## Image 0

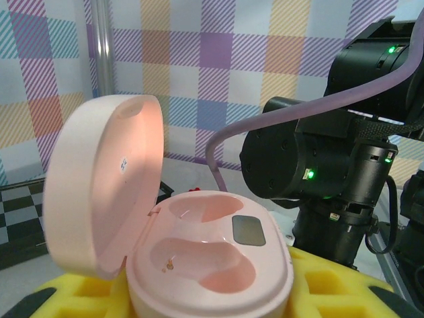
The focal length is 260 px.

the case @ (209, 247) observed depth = 66mm
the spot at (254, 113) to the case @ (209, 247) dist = 690mm
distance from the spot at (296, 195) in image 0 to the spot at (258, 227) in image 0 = 108mm
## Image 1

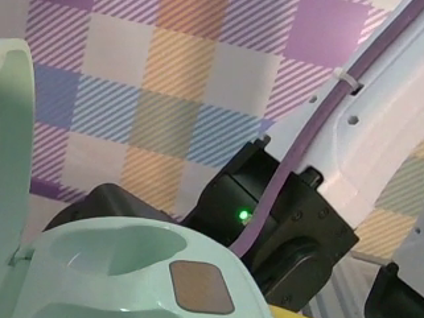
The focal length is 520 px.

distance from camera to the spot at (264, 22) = 696mm
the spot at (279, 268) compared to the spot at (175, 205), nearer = The spot at (279, 268)
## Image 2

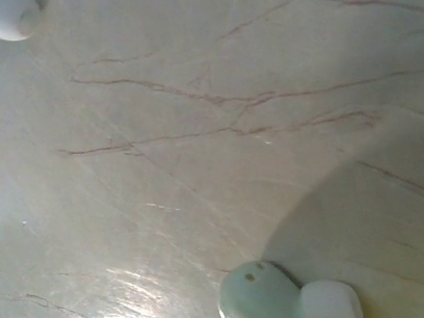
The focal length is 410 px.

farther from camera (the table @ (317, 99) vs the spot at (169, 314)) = The spot at (169, 314)
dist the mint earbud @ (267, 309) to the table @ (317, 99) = 42mm
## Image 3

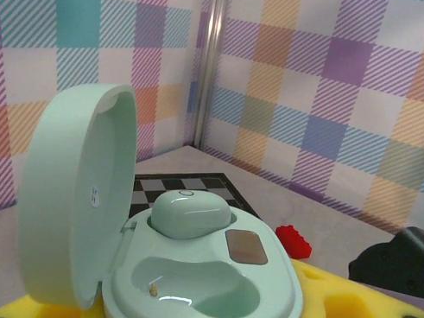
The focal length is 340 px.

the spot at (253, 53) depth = 845mm
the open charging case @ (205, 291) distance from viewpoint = 67mm
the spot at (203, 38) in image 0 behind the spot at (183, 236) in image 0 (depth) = 631mm
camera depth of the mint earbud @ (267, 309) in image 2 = 80mm
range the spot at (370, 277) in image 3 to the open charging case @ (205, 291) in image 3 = 206mm
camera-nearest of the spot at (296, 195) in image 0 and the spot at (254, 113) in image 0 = The spot at (296, 195) in image 0
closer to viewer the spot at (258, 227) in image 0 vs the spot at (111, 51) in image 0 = The spot at (258, 227) in image 0
